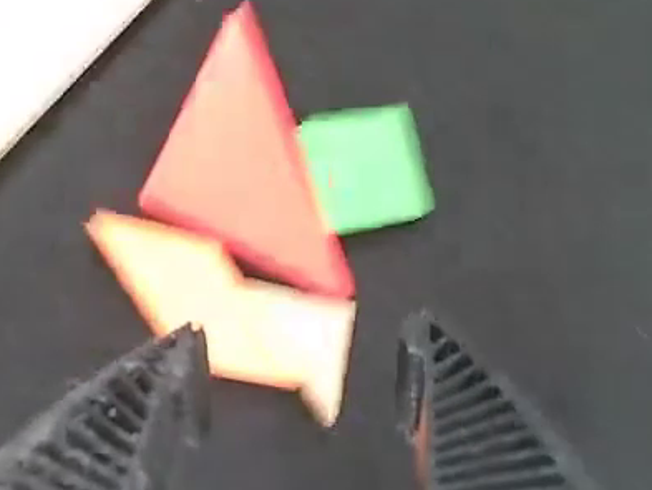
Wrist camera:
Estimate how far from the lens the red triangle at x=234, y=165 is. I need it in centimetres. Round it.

about 21 cm

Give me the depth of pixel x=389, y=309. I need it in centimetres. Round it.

about 23 cm

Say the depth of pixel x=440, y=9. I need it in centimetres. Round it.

about 25 cm

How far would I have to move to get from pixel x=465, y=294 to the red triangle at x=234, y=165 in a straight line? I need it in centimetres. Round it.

about 8 cm

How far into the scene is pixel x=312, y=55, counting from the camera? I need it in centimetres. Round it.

about 23 cm

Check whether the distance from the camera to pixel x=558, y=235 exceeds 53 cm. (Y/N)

N

